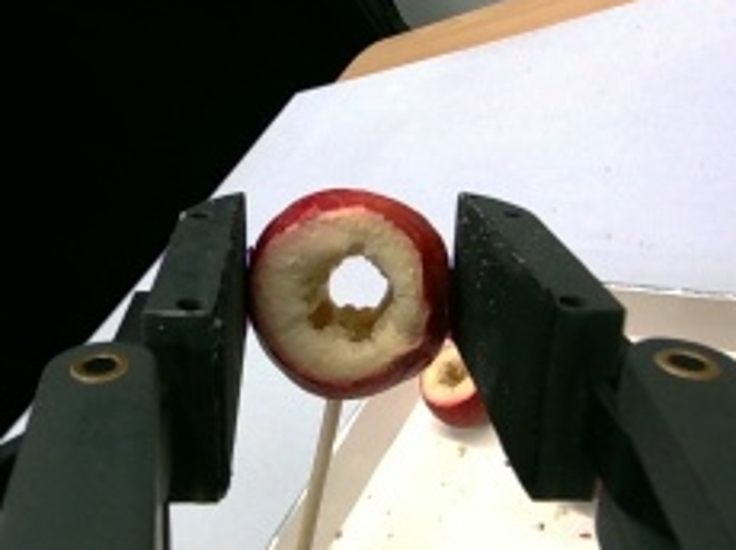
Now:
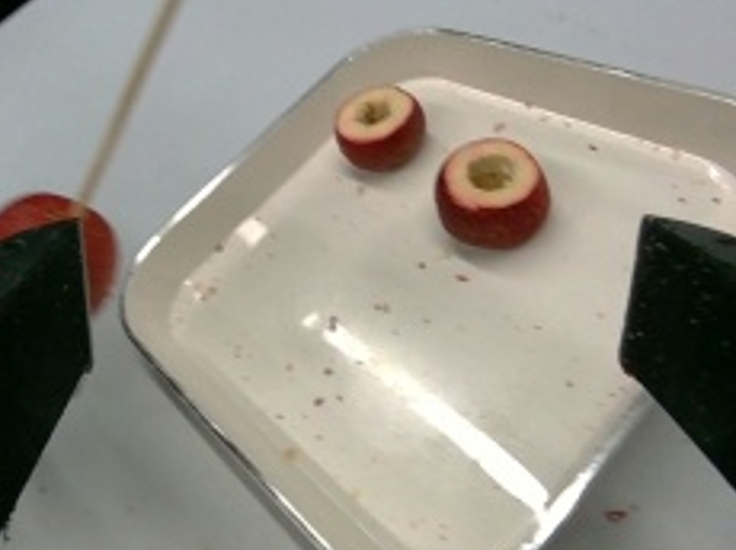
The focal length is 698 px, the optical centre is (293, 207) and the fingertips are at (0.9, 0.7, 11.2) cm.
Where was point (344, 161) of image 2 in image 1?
[438, 424]
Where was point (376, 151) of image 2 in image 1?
[466, 409]
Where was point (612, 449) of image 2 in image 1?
out of view
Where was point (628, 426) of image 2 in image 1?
out of view
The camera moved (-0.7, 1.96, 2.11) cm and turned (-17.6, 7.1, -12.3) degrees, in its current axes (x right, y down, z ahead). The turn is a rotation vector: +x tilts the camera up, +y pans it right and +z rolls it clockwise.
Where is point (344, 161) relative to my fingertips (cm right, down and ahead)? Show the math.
In image 1: (438, 424)
Lens distortion: small
Without the rotation = (438, 424) rotated by (17.6, -7.1, 12.3) degrees = (321, 218)
Disparity in y = 218 - 161 = 57 px
Pixels from centre = 218 - 207 = 11 px
Depth = (focal length * move down - pixels from centre * move ahead) / disparity = (698 * 1.96 - 11 * 2.11) / 57 = (1368.08 - 23.21) / 57 = 1344.87 / 57 = 23.6 cm
Right of the camera = (x - centre x) * depth / focal length = (344 - 293) * 23.6 / 698 = 1.7 cm
Down from the camera = (y - centre y) * depth / focal length = (161 - 207) * 23.6 / 698 = -1.6 cm
From the fingertips = (right, down, depth) - fingertips = (1.7, -1.6, 23.6) - (0.9, 0.7, 11.2) = (0.8, -2.3, 12.4) cm
If I closed now, would that point be between the fingertips? no
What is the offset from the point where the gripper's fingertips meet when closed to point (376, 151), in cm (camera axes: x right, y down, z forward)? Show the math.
In image 1: (466, 409)
Lens distortion: small
Without the rotation = (466, 409) rotated by (17.6, -7.1, 12.3) degrees = (349, 210)
Disparity in y = 210 - 151 = 59 px
Pixels from centre = 210 - 207 = 3 px
Depth = (focal length * move down - pixels from centre * move ahead) / disparity = (698 * 1.96 - 3 * 2.11) / 59 = (1368.08 - 6.33) / 59 = 1361.75 / 59 = 23.1 cm
Right of the camera = (x - centre x) * depth / focal length = (376 - 293) * 23.1 / 698 = 2.7 cm
Down from the camera = (y - centre y) * depth / focal length = (151 - 207) * 23.1 / 698 = -1.9 cm
From the fingertips = (right, down, depth) - fingertips = (2.7, -1.9, 23.1) - (0.9, 0.7, 11.2) = (1.8, -2.6, 11.9) cm
If I closed now, would that point be between the fingertips? no
